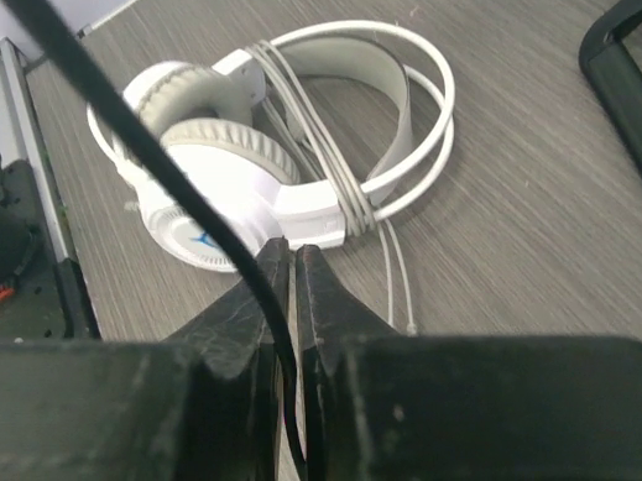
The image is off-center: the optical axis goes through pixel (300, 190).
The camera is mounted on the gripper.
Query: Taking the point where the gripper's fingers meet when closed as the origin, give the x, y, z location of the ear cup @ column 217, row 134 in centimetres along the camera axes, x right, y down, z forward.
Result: [-4.4, -5.0, 15.4]
